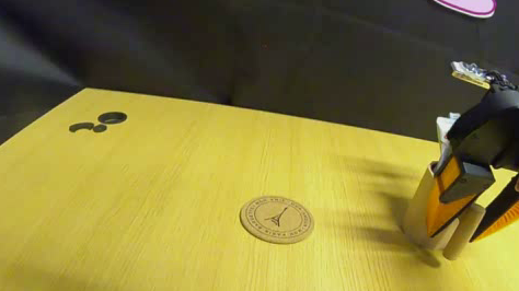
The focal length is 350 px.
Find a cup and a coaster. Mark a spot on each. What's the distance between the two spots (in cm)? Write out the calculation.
Cup: pixel (415, 213), depth ≈ 42.3 cm
Coaster: pixel (277, 219), depth ≈ 42.5 cm
Offset across the image ≈ 17.6 cm
Depth offset = 42.5 − 42.3 = 0.2 cm
Total distance = √(offset across the image² + depth offset²) = √(17.6² + 0.2²) = 17.6 cm
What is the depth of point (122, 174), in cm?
45.3
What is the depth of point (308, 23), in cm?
55.9
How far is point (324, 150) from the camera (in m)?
0.609
